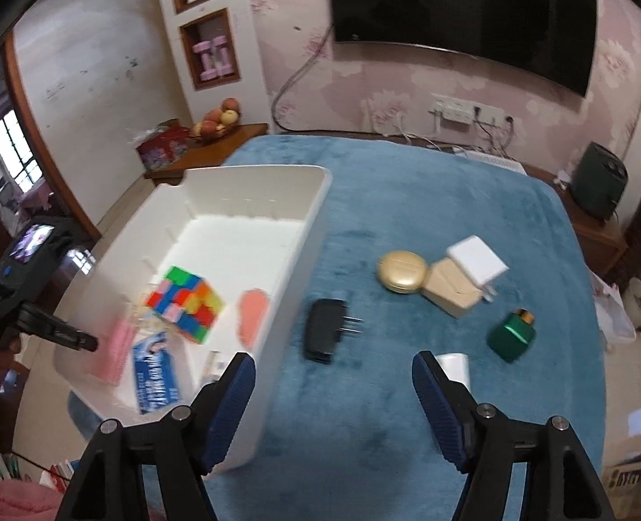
| the spot at column 312, row 333 z distance from camera (cm) | 24.1 |
| the spot at column 180, row 325 depth (from camera) (cm) | 23.4 |
| range the spot at column 180, row 325 to the spot at column 312, row 333 (cm) | 12.8 |
| more distant of the spot at column 371, row 403 / the spot at column 489, row 296 | spot at column 489, row 296 |
| greater camera distance (the spot at column 193, row 139, the spot at column 151, row 391) | spot at column 193, row 139 |
